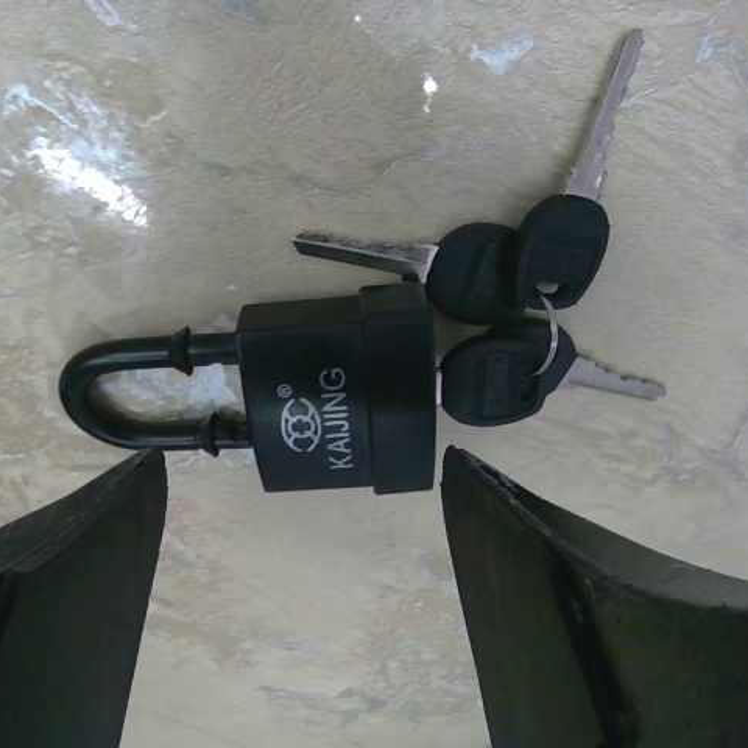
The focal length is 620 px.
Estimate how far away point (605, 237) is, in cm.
15.0
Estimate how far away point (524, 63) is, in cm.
13.4
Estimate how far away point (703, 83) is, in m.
0.138
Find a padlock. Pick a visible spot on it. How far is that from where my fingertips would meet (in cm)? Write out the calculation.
Where the fingertips would meet: pixel (302, 457), depth ≈ 14.9 cm
Padlock: pixel (335, 370), depth ≈ 14.7 cm
Forward = object depth - fingertip depth = 14.7 - 14.9 = -0.2 cm
Right of the fingertips ≈ 0.8 cm
Down from the fingertips ≈ -2.1 cm
Straight-line distance = sqrt(forward^2 + right^2 + down^2) = sqrt((-0.2)^2 + 0.8^2 + (-2.1)^2) = 2.3 cm
